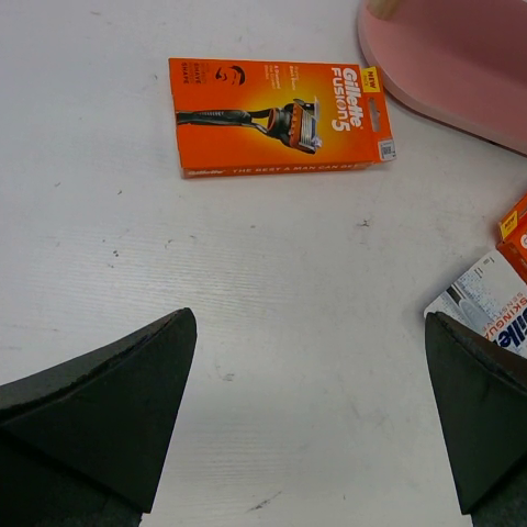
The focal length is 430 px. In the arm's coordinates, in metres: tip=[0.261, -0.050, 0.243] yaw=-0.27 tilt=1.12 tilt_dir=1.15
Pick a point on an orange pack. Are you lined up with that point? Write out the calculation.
Orange pack: at (251, 118)
Spot straight below the gripper: (240, 341)
Gap right in the image ≈ -0.005 m, ignoring height (the point only appears right of the landing spot because of the viewpoint)
Gap up in the image ≈ 0.190 m
Image right, in the arm's axes = (cos(yaw), sin(yaw)) = (cos(-0.27), sin(-0.27)) = (0.964, -0.267)
Image up, in the arm's axes = (-sin(yaw), cos(yaw)) = (0.267, 0.964)
Move = gap right · image right + gap up · image up = -0.005 · (0.964, -0.267) + 0.190 · (0.267, 0.964) = (0.046, 0.184) m
Goal = tip + move = (0.261, -0.050) + (0.046, 0.184) = (0.307, 0.134) m
Distance to move = √(0.046² + 0.184²) = 0.190 m
Lined up (within 0.02 m)? 0.190 ≥ 0.02, so no
